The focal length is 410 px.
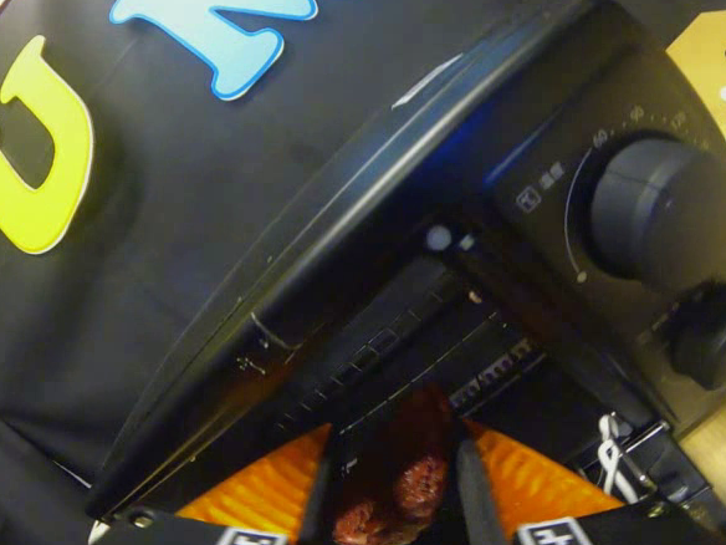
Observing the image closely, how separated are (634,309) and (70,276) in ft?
2.192

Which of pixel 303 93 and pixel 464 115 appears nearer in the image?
pixel 464 115

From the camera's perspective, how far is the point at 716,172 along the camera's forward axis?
2.30 inches

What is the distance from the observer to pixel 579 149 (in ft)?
0.222

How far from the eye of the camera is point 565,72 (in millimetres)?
60

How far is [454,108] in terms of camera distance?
65 millimetres

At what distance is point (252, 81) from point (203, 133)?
0.299ft

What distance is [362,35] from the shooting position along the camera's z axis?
37.3 cm

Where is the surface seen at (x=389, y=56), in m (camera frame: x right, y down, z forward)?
(0.026, -0.269, 0.381)

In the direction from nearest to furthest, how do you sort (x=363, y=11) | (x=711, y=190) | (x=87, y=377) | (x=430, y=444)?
(x=711, y=190) < (x=430, y=444) < (x=363, y=11) < (x=87, y=377)

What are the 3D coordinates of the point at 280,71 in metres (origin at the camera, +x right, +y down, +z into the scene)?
(-0.097, -0.256, 0.394)

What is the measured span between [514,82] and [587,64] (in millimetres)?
18

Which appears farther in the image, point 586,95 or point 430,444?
point 430,444

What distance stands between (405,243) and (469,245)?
0.013m

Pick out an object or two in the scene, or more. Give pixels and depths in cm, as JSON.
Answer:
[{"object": "food", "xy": [395, 487], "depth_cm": 11.5}, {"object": "open electric oven", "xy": [458, 215], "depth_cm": 7.3}]

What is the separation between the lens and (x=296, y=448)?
0.127 m

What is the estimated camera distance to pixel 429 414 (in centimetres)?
13.9

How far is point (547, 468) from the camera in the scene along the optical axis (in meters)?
0.096
